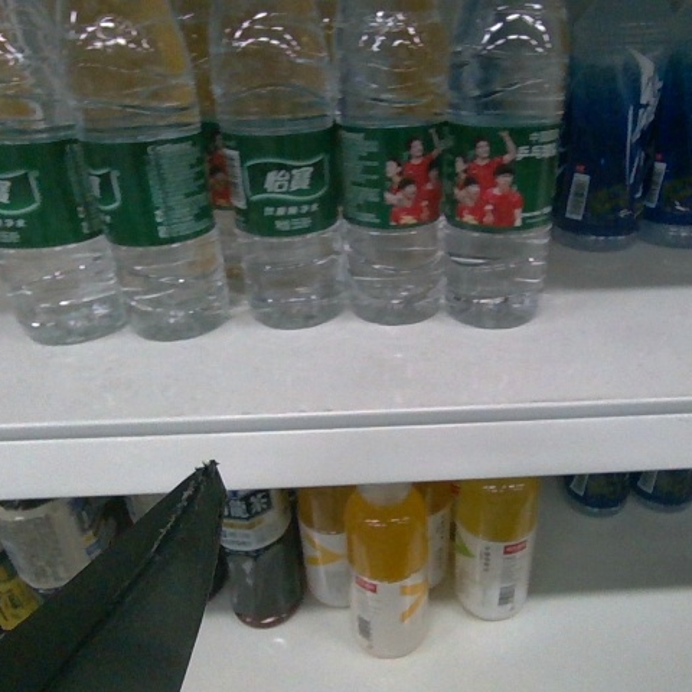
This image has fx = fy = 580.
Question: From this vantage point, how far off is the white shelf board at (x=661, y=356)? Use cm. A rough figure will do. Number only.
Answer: 32

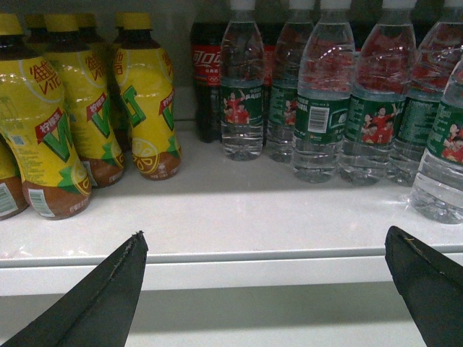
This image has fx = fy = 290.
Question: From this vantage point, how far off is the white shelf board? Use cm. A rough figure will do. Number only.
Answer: 32

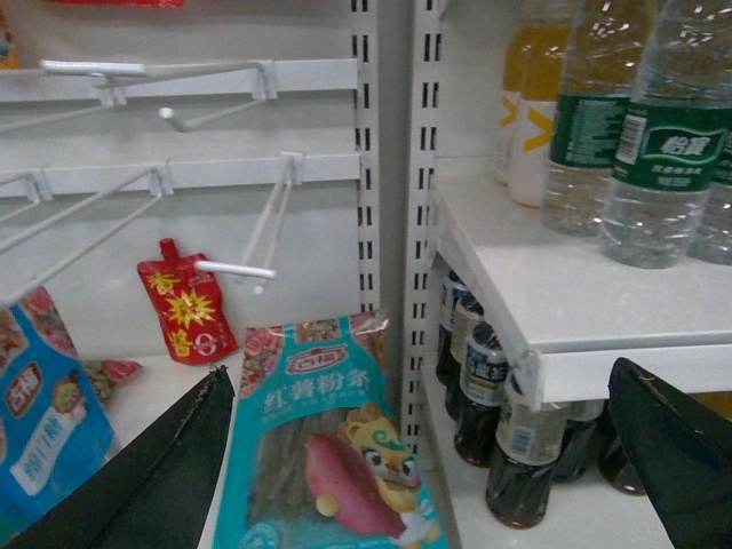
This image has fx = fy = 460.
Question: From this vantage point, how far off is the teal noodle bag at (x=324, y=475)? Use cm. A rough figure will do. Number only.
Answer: 42

